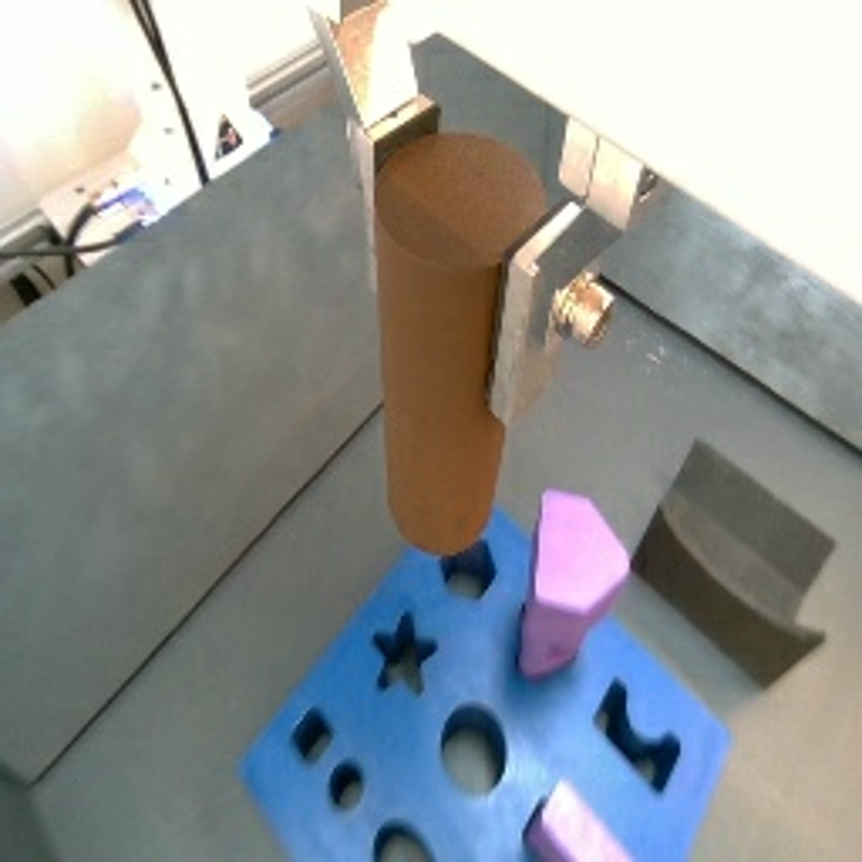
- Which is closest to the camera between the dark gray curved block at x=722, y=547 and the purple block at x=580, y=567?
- the purple block
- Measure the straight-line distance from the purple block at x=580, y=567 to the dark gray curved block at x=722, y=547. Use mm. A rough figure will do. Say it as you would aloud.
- two hundred forty-two millimetres
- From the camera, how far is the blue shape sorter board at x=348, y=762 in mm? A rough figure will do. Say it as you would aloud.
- three hundred forty-two millimetres
